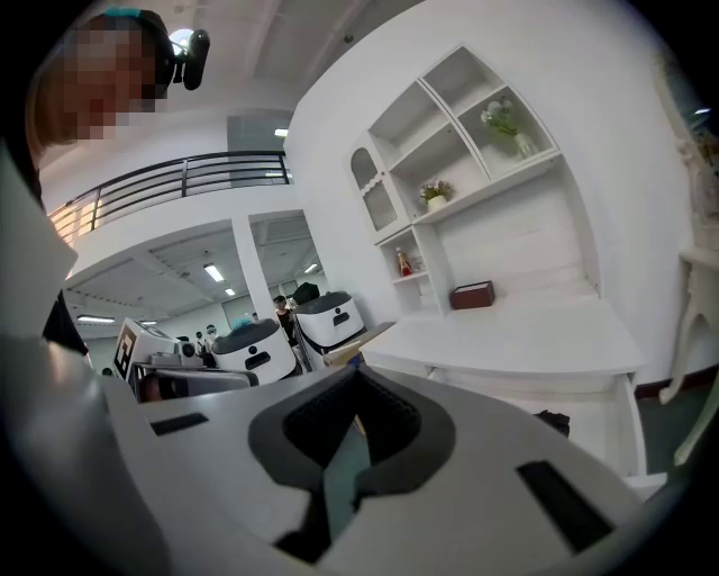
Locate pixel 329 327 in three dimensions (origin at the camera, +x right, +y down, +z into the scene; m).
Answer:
(-0.259, 0.365, 1.370)

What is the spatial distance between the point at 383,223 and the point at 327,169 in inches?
48.96

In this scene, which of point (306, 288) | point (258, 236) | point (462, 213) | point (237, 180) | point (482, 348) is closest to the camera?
point (482, 348)

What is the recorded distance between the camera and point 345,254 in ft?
5.864

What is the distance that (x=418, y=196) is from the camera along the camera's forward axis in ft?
3.032

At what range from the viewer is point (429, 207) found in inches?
31.90

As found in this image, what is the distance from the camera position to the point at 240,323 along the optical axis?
3.190 feet

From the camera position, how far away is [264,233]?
2.794m

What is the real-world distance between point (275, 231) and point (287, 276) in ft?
4.669

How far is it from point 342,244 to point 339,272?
1.146 feet

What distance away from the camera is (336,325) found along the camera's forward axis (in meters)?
1.405

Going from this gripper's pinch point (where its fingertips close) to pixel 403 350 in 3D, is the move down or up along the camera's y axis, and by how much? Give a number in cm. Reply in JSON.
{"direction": "down", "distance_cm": 22.0}

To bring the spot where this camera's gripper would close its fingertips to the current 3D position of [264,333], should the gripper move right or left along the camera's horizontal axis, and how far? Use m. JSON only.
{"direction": "left", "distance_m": 0.632}

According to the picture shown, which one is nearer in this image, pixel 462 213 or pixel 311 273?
pixel 462 213

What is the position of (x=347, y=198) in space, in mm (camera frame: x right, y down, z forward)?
(-127, -819, 1521)

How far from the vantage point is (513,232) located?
2.069ft

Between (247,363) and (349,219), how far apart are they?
1444 millimetres

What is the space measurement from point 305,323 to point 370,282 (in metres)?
0.698

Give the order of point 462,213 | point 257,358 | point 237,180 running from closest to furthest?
point 462,213 → point 257,358 → point 237,180

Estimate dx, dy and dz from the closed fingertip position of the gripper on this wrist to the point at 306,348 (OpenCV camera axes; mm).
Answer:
(-491, 531, 1341)

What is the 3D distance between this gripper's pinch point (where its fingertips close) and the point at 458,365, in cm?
48.0

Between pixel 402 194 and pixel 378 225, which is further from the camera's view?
pixel 378 225

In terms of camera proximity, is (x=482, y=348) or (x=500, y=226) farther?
(x=500, y=226)

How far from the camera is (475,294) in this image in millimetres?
748

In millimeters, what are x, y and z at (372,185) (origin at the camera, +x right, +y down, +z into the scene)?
(67, -579, 910)

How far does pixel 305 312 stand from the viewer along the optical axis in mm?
1412

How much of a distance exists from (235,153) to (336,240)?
8.241 feet
